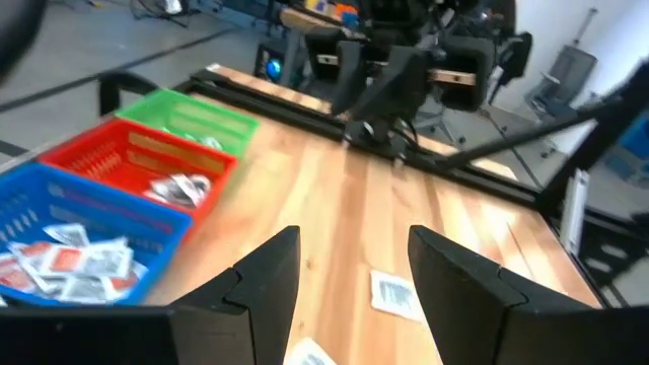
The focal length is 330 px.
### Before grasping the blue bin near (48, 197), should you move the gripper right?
No

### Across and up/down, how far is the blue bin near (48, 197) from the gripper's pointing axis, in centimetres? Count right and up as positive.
(-27.1, -5.8)

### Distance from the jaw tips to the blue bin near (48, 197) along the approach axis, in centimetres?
18.4

